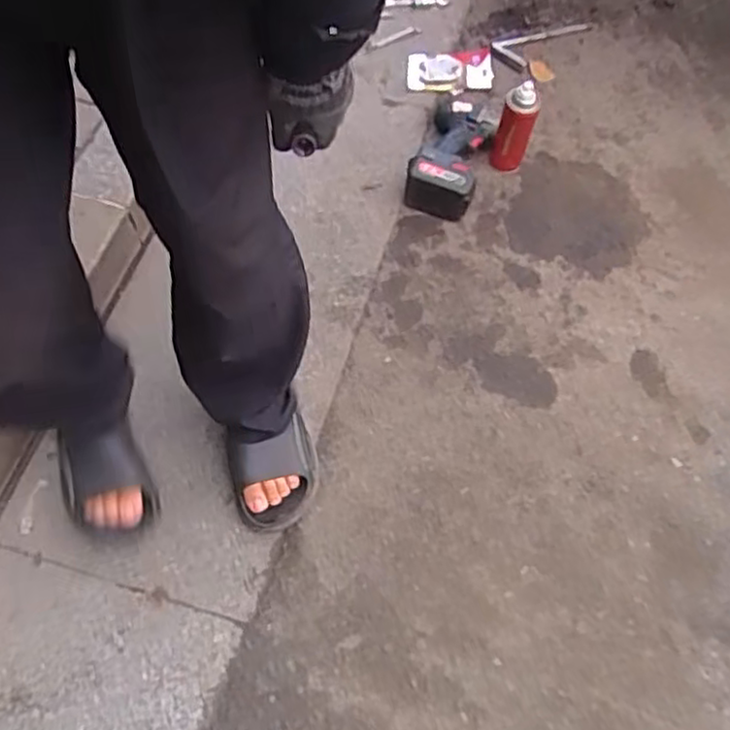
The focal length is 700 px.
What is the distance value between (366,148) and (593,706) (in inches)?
38.62

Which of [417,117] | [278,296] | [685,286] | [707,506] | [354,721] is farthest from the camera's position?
[417,117]

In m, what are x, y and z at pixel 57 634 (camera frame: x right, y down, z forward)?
(-0.403, 0.353, 0.922)

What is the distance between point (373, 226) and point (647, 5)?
87.7 cm

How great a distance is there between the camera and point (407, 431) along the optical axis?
3.472 ft

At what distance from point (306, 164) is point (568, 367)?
0.589 meters

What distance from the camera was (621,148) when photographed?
1.348 m

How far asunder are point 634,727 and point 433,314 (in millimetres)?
644

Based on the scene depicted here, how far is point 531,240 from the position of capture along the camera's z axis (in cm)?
123.4

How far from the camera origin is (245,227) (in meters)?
0.641

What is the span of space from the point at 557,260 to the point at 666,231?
0.670ft

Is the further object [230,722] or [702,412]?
[702,412]

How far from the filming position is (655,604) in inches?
37.32

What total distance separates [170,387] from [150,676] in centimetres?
41.2

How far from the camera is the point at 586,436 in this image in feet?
3.483

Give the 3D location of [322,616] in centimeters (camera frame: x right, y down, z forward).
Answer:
(-5.6, 33.2, 92.6)

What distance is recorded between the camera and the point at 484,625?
931mm

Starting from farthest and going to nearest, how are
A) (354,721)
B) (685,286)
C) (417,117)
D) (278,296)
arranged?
(417,117)
(685,286)
(354,721)
(278,296)

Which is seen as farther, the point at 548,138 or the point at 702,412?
the point at 548,138

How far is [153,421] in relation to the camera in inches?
42.14

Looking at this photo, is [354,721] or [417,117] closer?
[354,721]

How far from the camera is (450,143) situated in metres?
1.289

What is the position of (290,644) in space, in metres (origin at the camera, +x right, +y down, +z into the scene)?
(-0.096, 0.362, 0.911)
